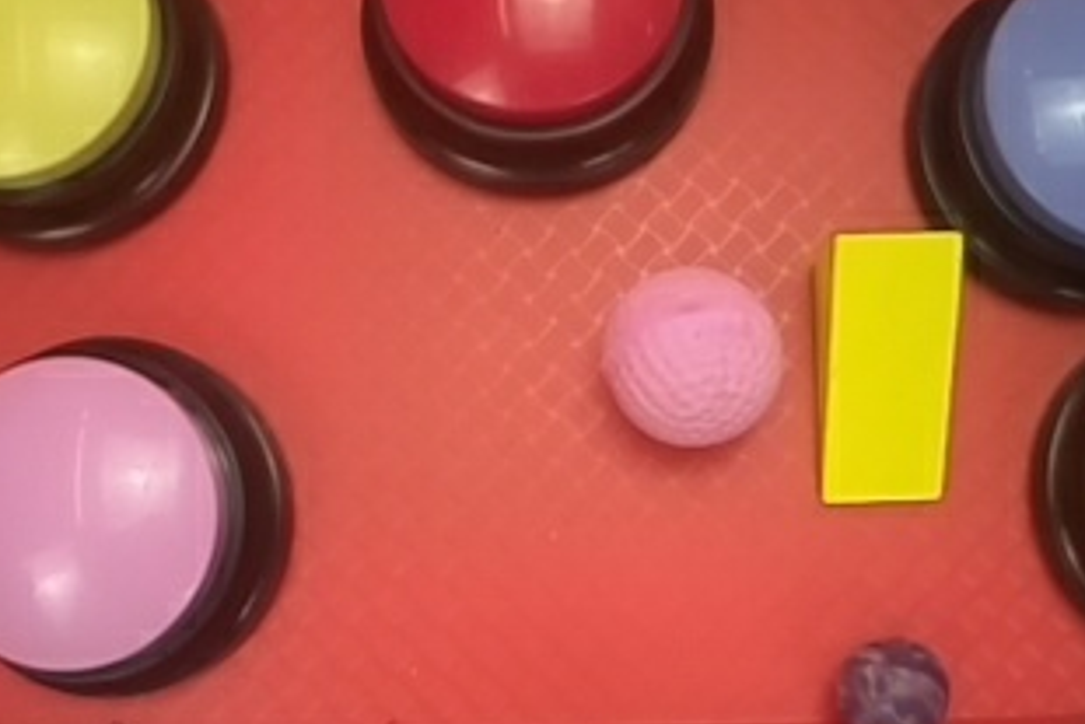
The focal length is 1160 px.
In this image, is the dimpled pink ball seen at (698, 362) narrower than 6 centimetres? yes
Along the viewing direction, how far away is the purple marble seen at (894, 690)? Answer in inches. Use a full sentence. From the viewpoint of this photo, the purple marble seen at (894, 690) is 10.4 inches away.
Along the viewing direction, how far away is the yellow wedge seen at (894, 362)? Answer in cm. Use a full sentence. The camera sees the yellow wedge seen at (894, 362) at a depth of 26.8 centimetres.
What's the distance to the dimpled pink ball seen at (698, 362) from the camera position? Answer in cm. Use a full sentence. The dimpled pink ball seen at (698, 362) is at a depth of 25.0 centimetres.
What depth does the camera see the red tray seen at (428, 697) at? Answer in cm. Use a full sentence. From where the picture was taken, the red tray seen at (428, 697) is about 27.8 centimetres away.
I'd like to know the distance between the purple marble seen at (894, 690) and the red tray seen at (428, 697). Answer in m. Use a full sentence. The straight-line distance between the purple marble seen at (894, 690) and the red tray seen at (428, 697) is 0.110 metres.
